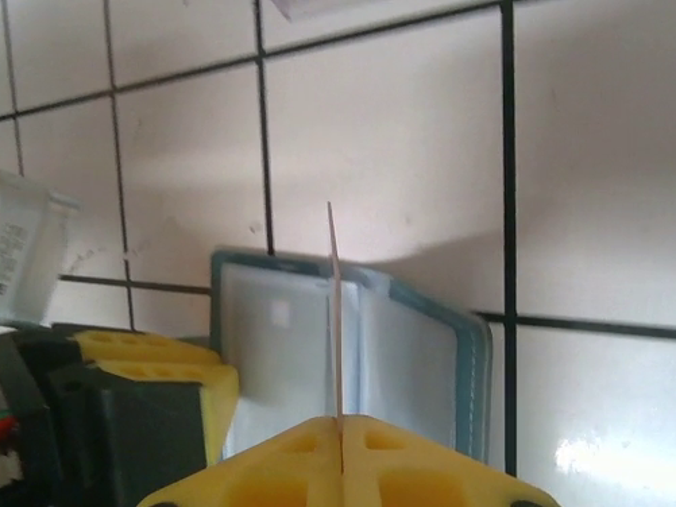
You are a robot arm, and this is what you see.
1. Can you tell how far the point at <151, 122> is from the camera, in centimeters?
25.7 cm.
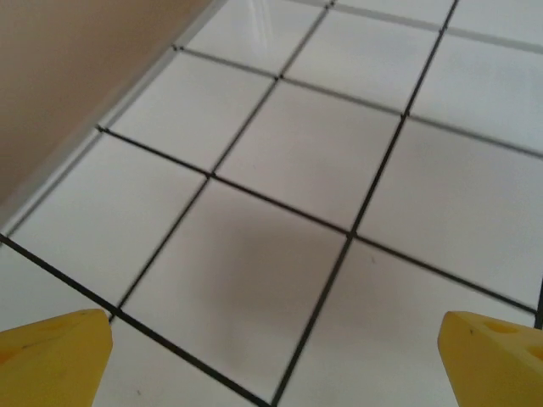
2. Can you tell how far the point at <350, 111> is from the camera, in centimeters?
24.1 cm.
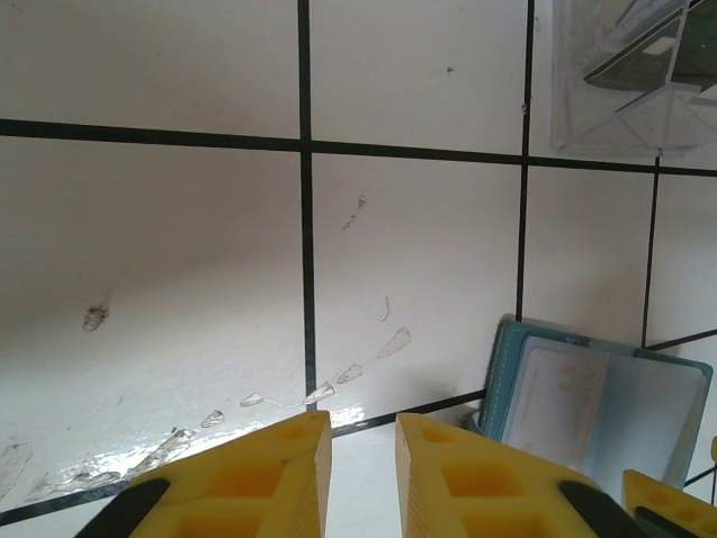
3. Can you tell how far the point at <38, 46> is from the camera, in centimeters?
10.9 cm.
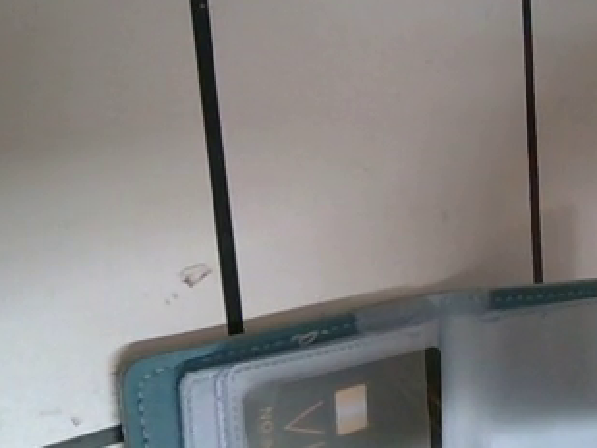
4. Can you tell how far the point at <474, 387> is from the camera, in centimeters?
19.9 cm.
